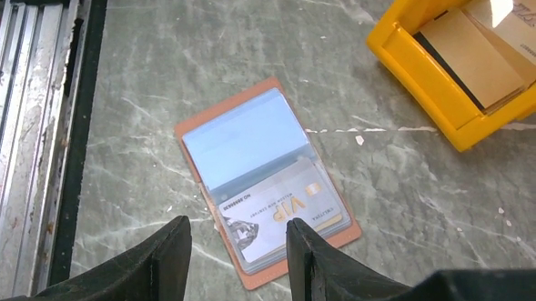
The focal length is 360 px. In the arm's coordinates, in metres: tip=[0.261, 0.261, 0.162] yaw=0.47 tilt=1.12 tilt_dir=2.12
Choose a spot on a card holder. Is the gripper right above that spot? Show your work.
Card holder: pixel (245, 148)
Spot straight below the gripper: (273, 242)
Offset right in the image ≈ -0.025 m
Offset up in the image ≈ 0.080 m
Image right, in the arm's axes = (cos(yaw), sin(yaw)) = (cos(0.47), sin(0.47)) = (0.892, 0.453)
Image up, in the arm's axes = (-sin(yaw), cos(yaw)) = (-0.453, 0.892)
Move = offset right · image right + offset up · image up = -0.025 · (0.892, 0.453) + 0.080 · (-0.453, 0.892) = (-0.059, 0.060) m
New position = tip + move = (0.261, 0.261) + (-0.059, 0.060) = (0.202, 0.321) m
Distance to move = √((-0.059)² + 0.060²) = 0.084 m
Lined up (within 0.02 m)? 0.084 ≥ 0.02, so no
